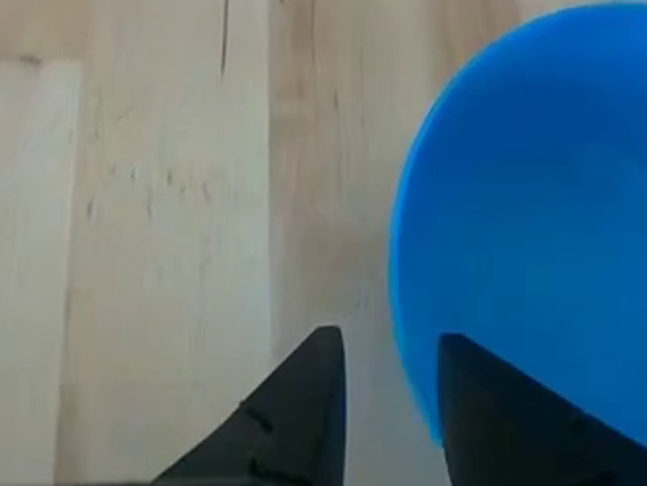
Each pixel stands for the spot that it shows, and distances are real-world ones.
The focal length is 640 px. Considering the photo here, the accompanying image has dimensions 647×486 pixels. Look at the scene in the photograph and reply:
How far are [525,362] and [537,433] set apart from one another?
91mm

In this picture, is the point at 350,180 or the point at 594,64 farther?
the point at 350,180

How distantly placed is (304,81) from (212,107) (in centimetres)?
2.6

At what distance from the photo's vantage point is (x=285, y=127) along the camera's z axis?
16.7cm

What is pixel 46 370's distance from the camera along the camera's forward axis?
0.464ft

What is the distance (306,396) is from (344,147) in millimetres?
100

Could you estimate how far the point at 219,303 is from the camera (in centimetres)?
15.2

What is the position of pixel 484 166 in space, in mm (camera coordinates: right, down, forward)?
(38, -18, 150)

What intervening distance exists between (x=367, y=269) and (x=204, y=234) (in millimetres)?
41

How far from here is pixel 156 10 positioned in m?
0.17

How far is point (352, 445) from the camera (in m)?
0.15

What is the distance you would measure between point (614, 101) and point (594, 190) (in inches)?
0.97

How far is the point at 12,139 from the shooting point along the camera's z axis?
154 mm

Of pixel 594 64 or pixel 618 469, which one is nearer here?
pixel 618 469

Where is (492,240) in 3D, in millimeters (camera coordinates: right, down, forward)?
(42, -1, 157)

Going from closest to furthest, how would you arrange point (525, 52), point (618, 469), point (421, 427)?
point (618, 469)
point (525, 52)
point (421, 427)

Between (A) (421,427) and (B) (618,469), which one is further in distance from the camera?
(A) (421,427)

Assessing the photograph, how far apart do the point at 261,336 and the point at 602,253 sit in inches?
3.57

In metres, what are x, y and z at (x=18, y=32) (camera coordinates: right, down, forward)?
(-0.076, -0.053, 0.161)

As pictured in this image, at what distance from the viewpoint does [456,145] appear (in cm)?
13.7

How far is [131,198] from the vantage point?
155 millimetres

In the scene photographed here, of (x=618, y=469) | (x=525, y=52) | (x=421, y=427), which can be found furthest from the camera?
(x=421, y=427)

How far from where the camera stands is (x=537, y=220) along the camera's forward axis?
0.16 m
